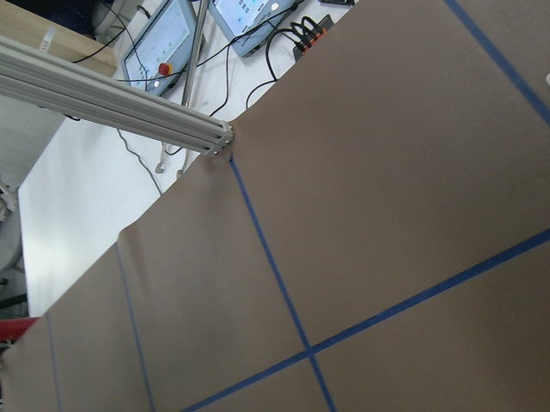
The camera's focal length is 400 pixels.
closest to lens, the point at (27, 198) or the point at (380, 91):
the point at (380, 91)
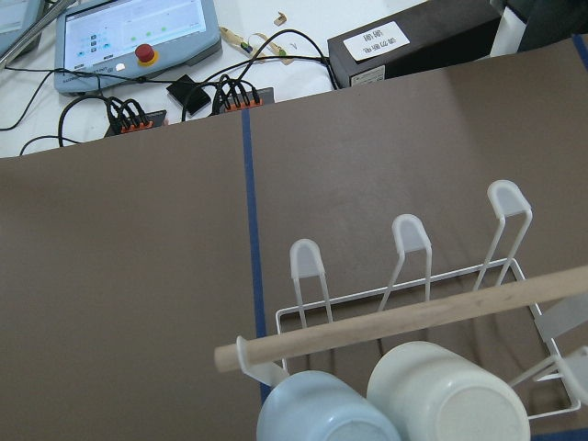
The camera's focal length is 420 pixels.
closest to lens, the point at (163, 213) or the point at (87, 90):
the point at (163, 213)
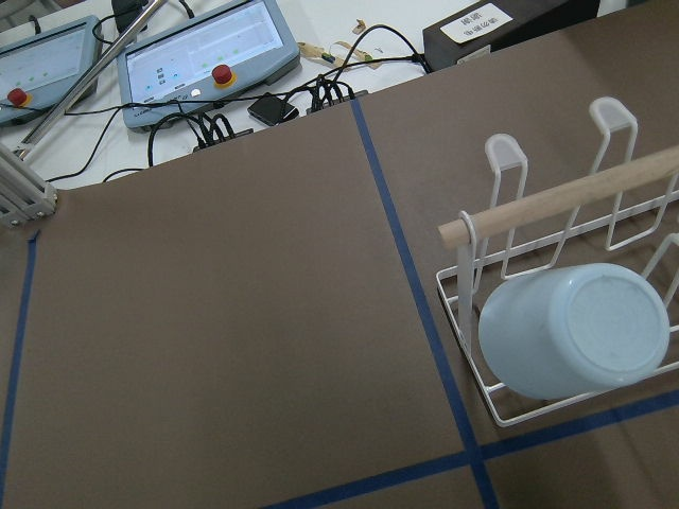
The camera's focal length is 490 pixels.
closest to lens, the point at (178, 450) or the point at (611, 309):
the point at (611, 309)
